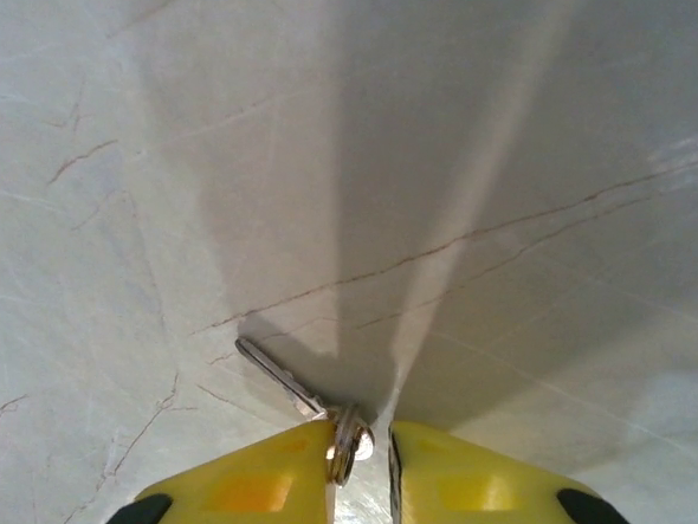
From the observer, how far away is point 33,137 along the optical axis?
81 millimetres

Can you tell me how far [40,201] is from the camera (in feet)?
0.287

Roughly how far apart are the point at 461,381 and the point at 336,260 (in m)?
0.031

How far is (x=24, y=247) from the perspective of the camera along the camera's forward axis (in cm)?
9.5

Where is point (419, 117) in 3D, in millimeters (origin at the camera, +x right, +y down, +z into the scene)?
(9, -19, 62)

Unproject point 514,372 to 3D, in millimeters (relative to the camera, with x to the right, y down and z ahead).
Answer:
(28, 18, 77)

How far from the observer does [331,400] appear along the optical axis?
0.092 m

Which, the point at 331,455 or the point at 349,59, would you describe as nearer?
the point at 349,59

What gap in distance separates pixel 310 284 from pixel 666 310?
0.054 meters

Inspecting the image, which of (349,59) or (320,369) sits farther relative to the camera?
(320,369)

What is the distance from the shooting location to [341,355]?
0.281 feet

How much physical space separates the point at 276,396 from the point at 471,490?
0.140 ft

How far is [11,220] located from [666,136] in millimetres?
112

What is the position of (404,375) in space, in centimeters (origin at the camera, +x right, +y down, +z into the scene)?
(1.0, 2.1, 8.4)

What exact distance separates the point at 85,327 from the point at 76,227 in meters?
0.025

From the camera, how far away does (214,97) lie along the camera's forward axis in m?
0.069

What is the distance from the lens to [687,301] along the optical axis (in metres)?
0.064

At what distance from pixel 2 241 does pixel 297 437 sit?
7.3 cm

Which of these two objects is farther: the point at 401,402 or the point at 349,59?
the point at 401,402

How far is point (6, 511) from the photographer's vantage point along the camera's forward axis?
159 mm

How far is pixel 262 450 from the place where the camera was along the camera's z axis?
0.249ft
